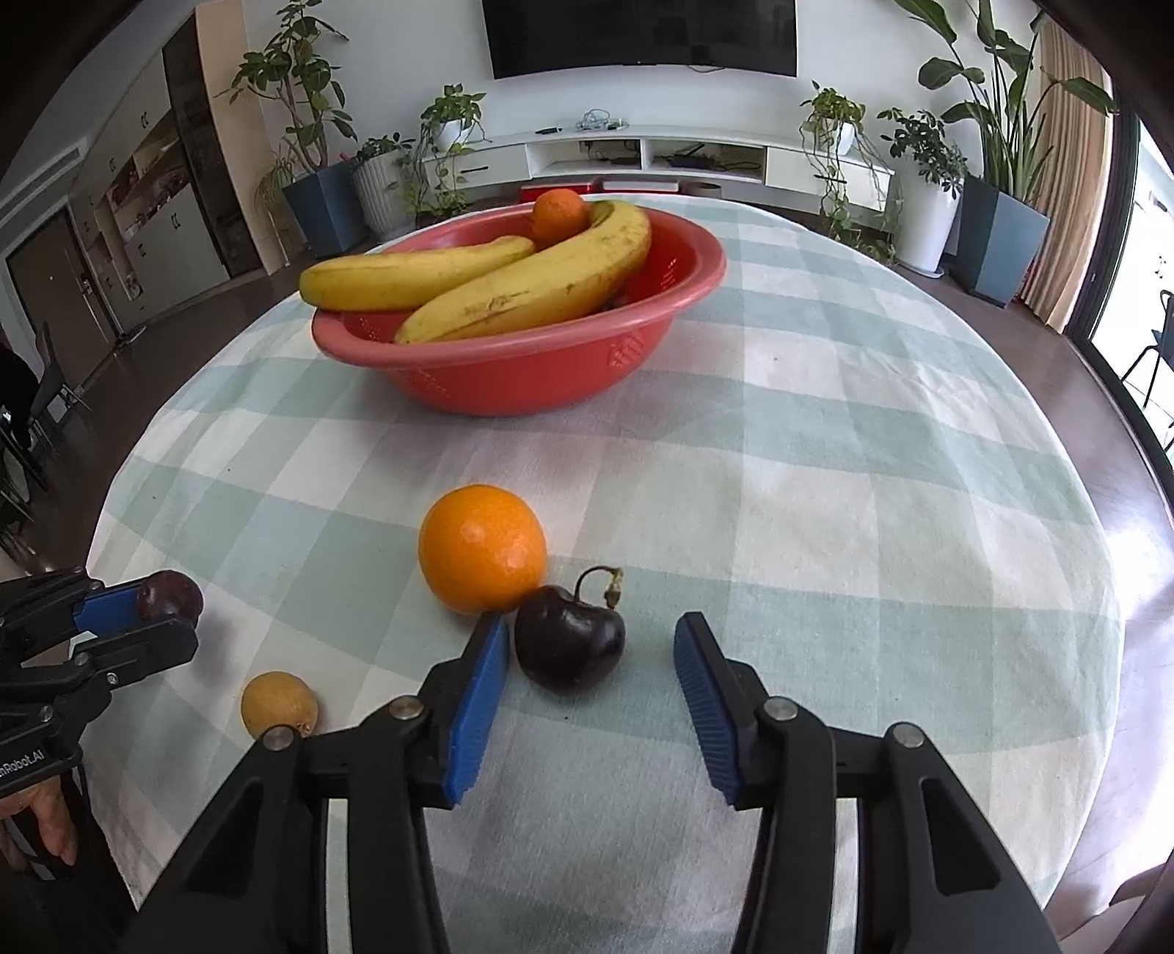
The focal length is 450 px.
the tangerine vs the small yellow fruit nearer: The small yellow fruit.
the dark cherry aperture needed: 0.030 m.
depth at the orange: 0.118 m.
